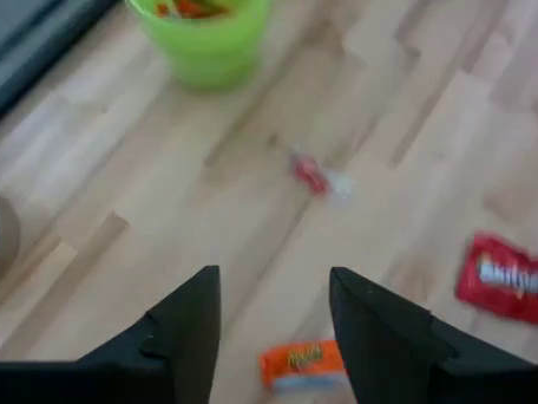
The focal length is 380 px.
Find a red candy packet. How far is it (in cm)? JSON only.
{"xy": [506, 279], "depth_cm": 34.7}
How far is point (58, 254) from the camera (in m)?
0.388
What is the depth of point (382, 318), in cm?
7.4
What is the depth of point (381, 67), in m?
0.446
